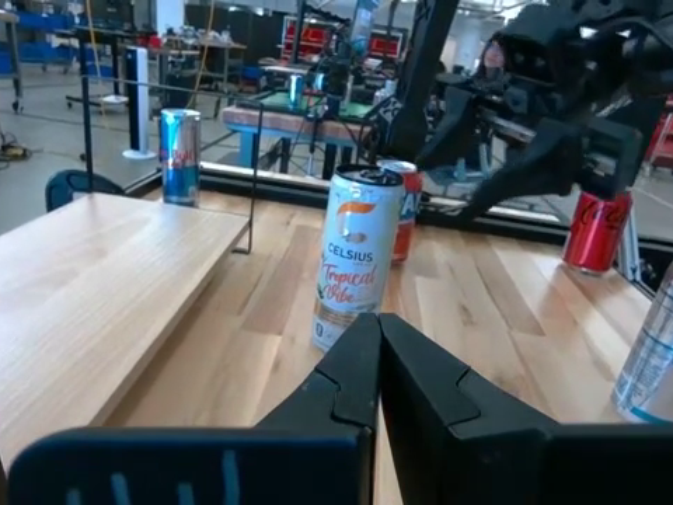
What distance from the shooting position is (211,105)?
428.0 centimetres

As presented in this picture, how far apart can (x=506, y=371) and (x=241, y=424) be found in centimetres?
24.0

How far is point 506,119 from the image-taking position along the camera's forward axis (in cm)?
37.4

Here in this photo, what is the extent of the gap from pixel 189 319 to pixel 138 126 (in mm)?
4619

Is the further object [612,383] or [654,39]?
[612,383]

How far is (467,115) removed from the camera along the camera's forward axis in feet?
1.248

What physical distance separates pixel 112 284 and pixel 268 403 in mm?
160

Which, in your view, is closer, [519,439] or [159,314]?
[519,439]

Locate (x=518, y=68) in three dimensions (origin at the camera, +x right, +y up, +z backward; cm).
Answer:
(14.3, 14.5, -35.7)

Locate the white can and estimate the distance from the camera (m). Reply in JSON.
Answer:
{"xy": [354, 260], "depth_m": 0.346}

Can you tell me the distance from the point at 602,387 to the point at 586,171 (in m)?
0.202

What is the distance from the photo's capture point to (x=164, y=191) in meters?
0.666

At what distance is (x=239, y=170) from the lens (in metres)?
0.847

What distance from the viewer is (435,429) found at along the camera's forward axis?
0.063m

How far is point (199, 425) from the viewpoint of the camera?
11.92 inches

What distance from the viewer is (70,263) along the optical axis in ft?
1.271

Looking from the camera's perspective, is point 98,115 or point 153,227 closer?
point 153,227

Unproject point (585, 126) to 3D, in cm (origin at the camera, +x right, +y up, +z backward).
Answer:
(17.1, 8.6, -31.1)
